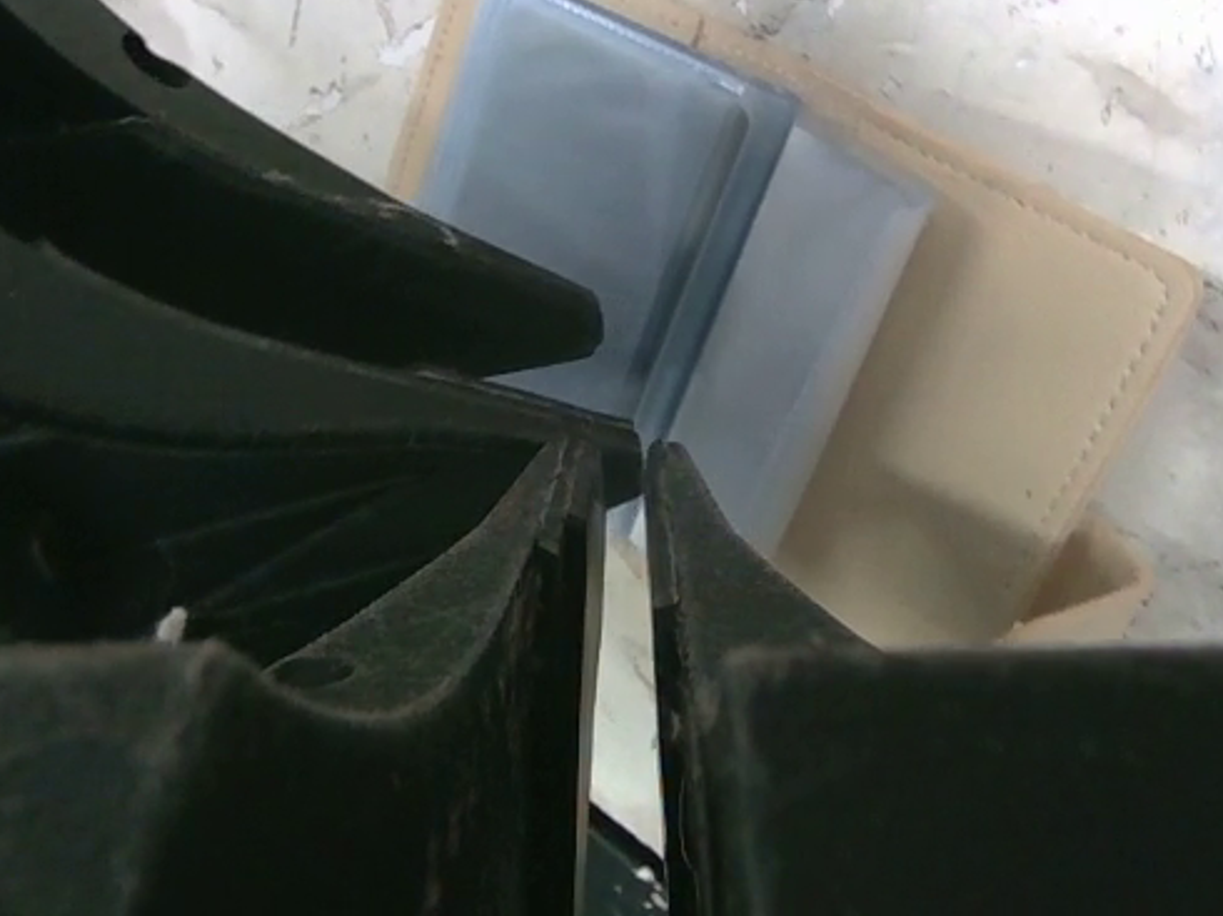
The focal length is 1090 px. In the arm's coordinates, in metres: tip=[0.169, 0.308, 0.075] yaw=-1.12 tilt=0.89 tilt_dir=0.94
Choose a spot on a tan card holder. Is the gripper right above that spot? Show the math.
Tan card holder: at (1039, 308)
Going straight down, the gripper lands at: (770, 404)
Offset right in the image ≈ 0.044 m
Offset up in the image ≈ 0.018 m
Image right, in the arm's axes = (cos(yaw), sin(yaw)) = (cos(-1.12), sin(-1.12)) = (0.436, -0.900)
Image up, in the arm's axes = (-sin(yaw), cos(yaw)) = (0.900, 0.436)
Move = offset right · image right + offset up · image up = 0.044 · (0.436, -0.900) + 0.018 · (0.900, 0.436) = (0.035, -0.032) m
Goal = tip + move = (0.169, 0.308) + (0.035, -0.032) = (0.204, 0.276) m
Distance to move = √(0.035² + (-0.032)²) = 0.047 m
Lined up (within 0.02 m)? 0.047 ≥ 0.02, so no
